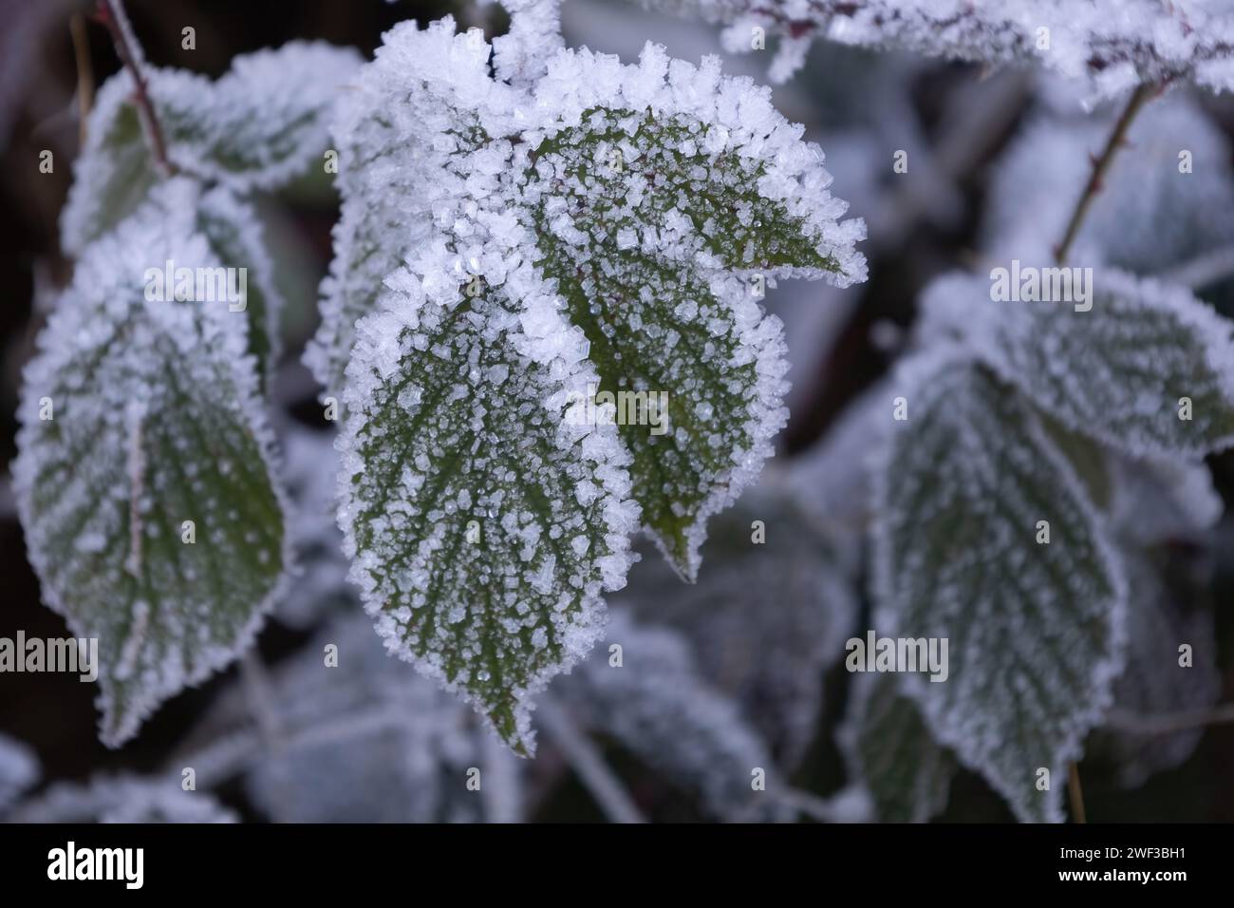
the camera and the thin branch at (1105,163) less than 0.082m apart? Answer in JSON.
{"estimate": false}
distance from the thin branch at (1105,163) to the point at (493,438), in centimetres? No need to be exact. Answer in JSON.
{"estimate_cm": 8}
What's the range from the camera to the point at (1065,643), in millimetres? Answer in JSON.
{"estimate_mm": 165}
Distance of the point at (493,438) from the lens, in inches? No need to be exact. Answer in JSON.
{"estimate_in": 5}
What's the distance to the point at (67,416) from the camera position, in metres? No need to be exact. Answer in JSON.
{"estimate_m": 0.14}
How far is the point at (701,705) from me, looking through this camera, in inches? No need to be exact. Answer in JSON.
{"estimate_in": 8}
